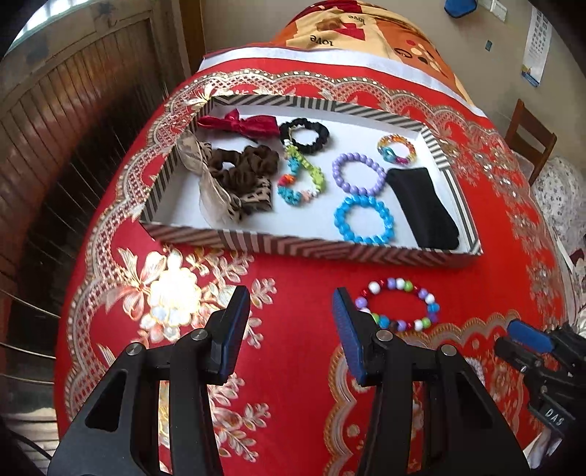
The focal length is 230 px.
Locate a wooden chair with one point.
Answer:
(530, 139)

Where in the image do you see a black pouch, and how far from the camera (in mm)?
[421,204], 199 mm

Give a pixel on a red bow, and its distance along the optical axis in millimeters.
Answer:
(238, 124), 252 millimeters

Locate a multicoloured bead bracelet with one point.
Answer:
(397,305)

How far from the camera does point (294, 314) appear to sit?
0.174 meters

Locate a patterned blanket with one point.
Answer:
(366, 33)

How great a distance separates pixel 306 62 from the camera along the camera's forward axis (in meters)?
0.338

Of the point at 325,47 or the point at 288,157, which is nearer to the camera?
the point at 288,157

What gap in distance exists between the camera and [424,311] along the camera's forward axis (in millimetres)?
175

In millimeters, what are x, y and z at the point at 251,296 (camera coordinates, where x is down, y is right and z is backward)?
(46, -32, -179)

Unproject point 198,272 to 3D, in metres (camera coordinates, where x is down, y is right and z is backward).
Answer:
(0.029, -0.080, -0.186)

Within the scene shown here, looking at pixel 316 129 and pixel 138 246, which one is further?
pixel 316 129

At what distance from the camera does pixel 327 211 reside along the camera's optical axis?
220 mm

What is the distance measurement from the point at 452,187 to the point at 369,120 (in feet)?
0.509

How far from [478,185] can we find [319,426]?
0.403 meters

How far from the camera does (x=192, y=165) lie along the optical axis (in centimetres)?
20.1

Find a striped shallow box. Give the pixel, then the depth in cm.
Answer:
(300, 246), 17.4 cm

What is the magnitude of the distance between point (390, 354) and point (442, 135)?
44.1cm

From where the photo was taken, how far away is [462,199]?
0.203 metres

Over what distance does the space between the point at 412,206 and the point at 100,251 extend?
340 mm

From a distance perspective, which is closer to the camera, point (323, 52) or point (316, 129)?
point (316, 129)

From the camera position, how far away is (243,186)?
21.0cm

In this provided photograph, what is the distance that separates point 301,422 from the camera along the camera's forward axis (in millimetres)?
132
